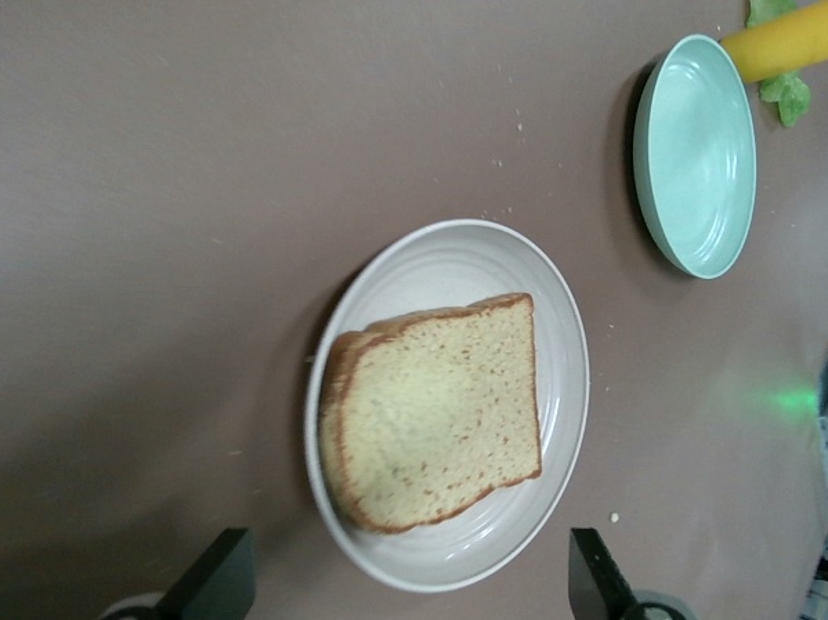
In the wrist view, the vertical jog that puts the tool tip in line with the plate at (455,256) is nine centimetres up.
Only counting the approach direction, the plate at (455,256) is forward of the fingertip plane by fourteen centimetres.
